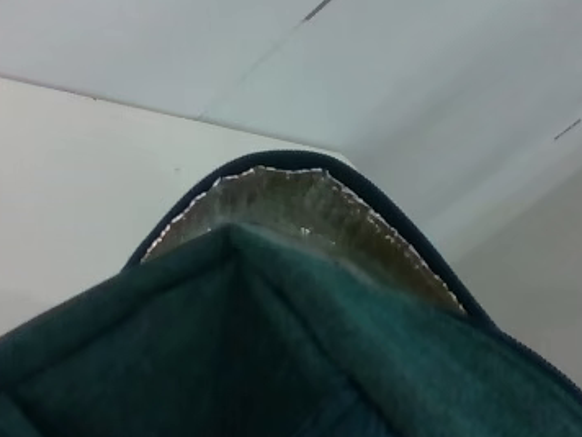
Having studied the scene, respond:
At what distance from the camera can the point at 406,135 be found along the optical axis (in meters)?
0.965

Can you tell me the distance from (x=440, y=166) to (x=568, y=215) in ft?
1.768

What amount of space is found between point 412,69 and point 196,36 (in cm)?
27.5

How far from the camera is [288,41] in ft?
2.176

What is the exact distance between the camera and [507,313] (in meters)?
1.646

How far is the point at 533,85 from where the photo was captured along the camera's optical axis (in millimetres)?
1044

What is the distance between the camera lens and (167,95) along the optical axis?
2.125 ft

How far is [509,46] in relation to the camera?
89.4 centimetres

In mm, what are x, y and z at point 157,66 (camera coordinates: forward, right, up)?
(606, -80, 92)

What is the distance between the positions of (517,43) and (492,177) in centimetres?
42.1

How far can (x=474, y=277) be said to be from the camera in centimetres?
165.6

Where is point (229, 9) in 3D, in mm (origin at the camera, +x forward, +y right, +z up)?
(589, -36, 122)

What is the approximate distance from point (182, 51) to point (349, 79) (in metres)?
0.202

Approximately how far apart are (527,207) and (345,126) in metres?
0.808

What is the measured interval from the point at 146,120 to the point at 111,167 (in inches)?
3.27

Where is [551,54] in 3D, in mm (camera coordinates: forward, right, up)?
(979, 255, 160)

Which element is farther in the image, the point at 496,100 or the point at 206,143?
the point at 496,100

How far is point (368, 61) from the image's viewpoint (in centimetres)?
75.9

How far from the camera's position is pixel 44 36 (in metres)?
0.522
